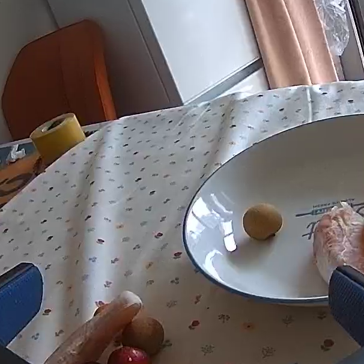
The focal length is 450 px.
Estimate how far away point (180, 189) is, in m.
0.44
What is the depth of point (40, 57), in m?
1.35
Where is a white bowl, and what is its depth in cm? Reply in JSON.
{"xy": [290, 154], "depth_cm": 37.0}
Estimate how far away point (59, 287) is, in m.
0.36
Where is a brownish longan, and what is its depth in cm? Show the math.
Location: (262, 223)
Edges: (244, 231), (279, 212)
Span in the image = √((279 - 244)² + (231 - 212)²) = 40 px
Actual span ≈ 2.8 cm
Distance from the camera = focal length · actual span / span in the image = 450 · 2.8 / 40 = 31.5 cm
